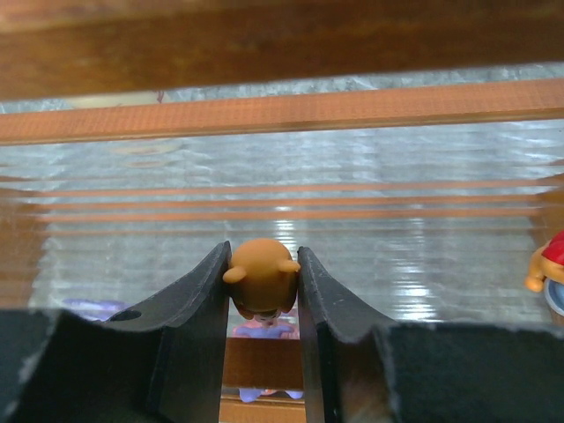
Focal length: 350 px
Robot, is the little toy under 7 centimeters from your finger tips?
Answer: yes
